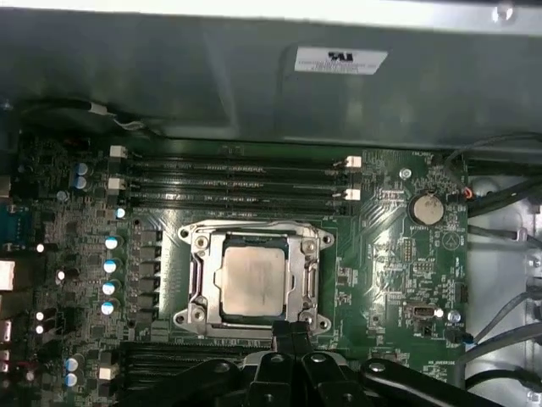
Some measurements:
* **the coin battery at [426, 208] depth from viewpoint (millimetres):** 220
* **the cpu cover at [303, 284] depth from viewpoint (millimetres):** 215
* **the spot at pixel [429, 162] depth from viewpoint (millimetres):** 227
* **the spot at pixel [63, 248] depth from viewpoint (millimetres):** 219
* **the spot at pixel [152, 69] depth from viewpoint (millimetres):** 130
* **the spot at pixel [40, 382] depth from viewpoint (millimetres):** 214
